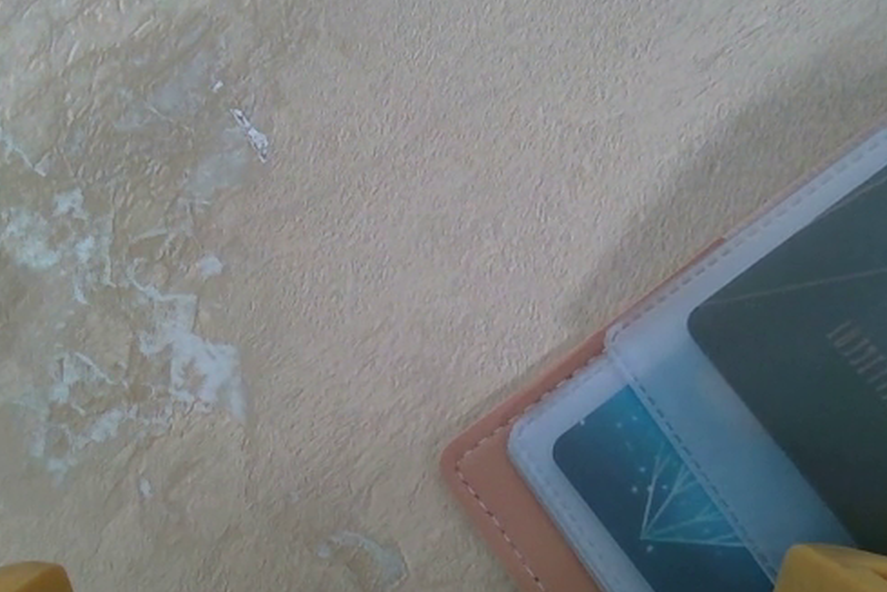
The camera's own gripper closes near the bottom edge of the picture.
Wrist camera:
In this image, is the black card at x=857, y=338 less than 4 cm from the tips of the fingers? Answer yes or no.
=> no
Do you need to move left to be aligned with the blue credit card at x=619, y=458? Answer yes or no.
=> no
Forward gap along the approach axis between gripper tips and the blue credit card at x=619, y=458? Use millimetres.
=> 13 mm more.
